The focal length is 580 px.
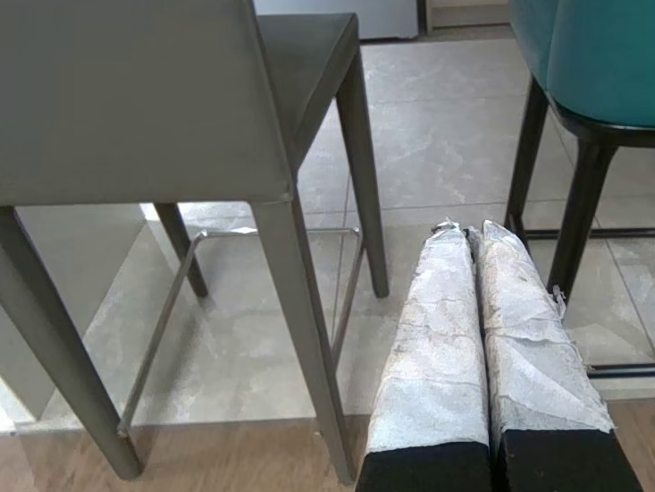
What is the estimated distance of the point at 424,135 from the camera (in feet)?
5.751

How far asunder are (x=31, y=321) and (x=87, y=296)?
563mm

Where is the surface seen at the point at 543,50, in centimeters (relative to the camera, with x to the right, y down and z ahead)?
(24.6, -22.1, 64.5)

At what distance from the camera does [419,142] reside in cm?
172.7

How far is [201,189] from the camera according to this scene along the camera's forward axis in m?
0.589

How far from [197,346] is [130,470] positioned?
29.1 cm

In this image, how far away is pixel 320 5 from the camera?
2.292m

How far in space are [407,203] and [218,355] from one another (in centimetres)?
61.4

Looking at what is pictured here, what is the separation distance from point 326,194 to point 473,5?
1.272 meters

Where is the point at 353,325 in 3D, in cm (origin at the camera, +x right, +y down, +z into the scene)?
(5.8, 16.2, 119.1)

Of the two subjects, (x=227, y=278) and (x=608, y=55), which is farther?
(x=227, y=278)

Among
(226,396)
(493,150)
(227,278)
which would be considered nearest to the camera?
(226,396)

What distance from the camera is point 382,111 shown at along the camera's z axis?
1.912m

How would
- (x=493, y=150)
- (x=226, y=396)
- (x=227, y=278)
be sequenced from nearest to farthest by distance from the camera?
(x=226, y=396), (x=227, y=278), (x=493, y=150)

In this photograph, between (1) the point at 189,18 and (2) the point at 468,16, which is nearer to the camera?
(1) the point at 189,18

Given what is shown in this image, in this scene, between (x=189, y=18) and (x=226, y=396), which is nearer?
(x=189, y=18)

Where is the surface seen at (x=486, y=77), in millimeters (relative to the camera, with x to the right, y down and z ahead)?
(563, -590, 2026)

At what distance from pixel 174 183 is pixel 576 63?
16.43 inches

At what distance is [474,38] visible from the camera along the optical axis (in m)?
2.300

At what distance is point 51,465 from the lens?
1.042 m

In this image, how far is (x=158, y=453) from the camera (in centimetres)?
102.7

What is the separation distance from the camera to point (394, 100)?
6.427ft

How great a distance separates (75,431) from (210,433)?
0.804 ft
